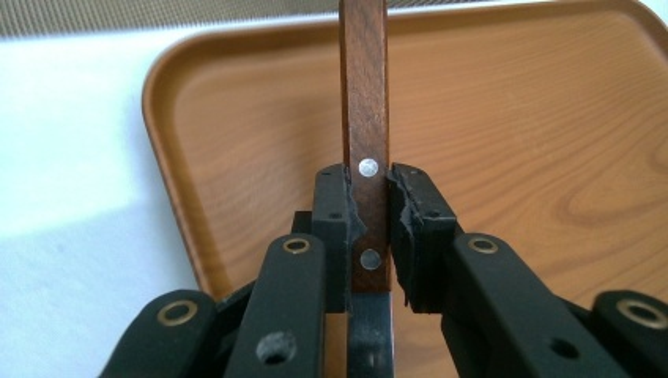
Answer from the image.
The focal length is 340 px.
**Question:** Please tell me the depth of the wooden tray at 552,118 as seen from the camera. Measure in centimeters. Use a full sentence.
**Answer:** The camera is separated from the wooden tray at 552,118 by 20.0 cm.

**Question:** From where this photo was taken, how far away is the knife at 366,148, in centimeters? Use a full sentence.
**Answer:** From where the picture was taken, the knife at 366,148 is about 9.8 cm away.

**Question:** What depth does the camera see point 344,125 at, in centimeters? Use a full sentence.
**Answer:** The depth of point 344,125 is 9.9 cm.

